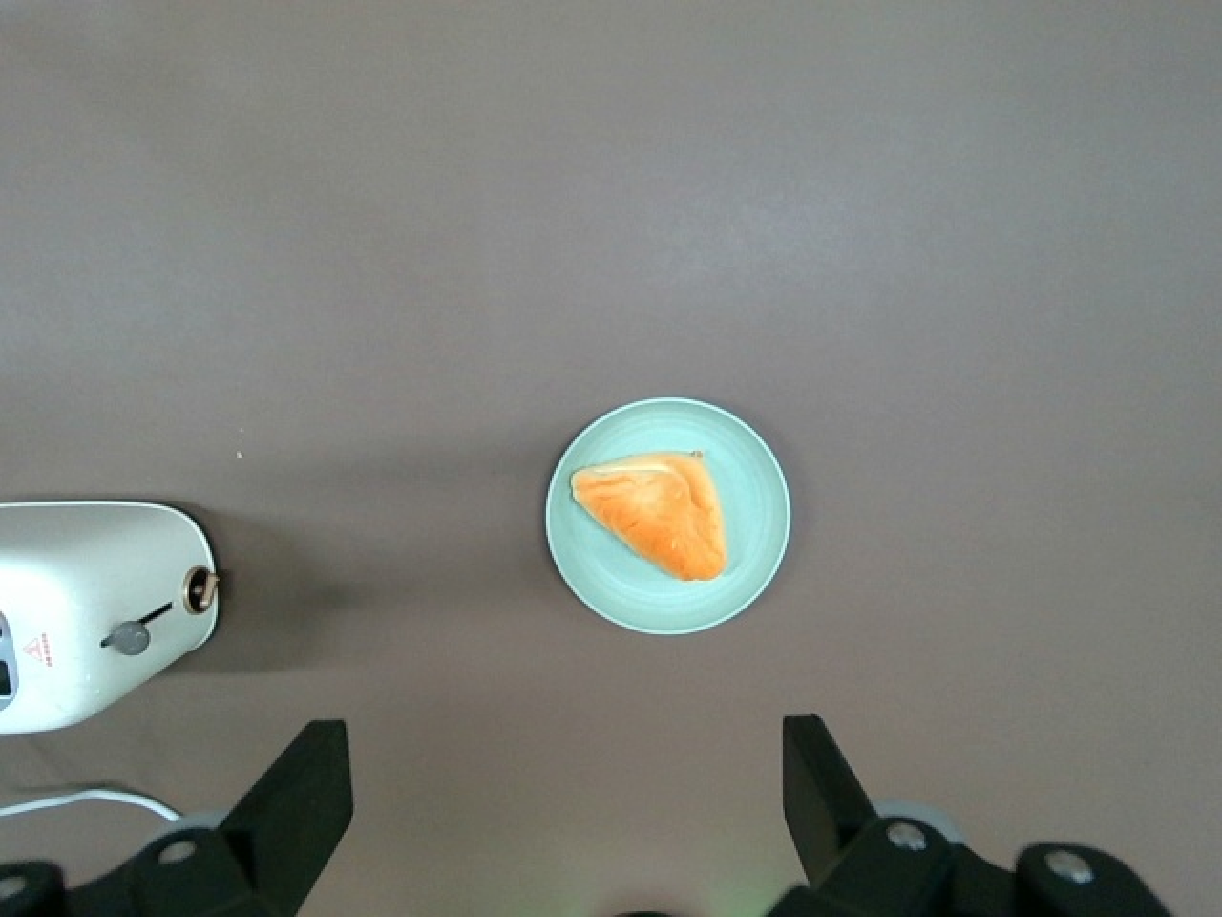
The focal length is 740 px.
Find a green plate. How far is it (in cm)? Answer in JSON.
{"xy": [600, 568], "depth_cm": 62.4}
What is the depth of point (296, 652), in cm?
65.6
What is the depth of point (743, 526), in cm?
61.8
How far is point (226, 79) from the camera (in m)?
0.58
